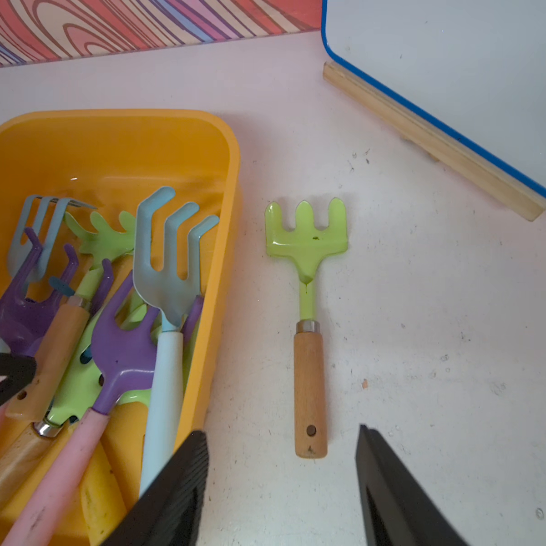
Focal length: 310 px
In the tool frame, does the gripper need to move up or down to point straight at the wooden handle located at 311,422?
Down

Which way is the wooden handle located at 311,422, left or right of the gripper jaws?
Right

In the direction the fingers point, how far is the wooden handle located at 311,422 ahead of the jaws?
8.2 cm

